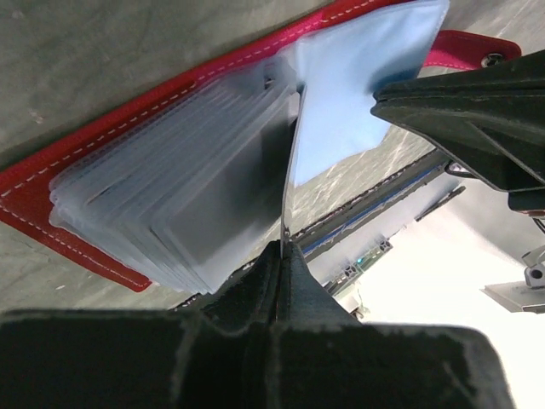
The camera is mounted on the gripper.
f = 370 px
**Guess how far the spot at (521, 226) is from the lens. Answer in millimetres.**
952 mm

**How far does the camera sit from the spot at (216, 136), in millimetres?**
99 mm

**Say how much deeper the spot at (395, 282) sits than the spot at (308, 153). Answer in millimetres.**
912 mm

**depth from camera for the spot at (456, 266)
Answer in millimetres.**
1031 mm

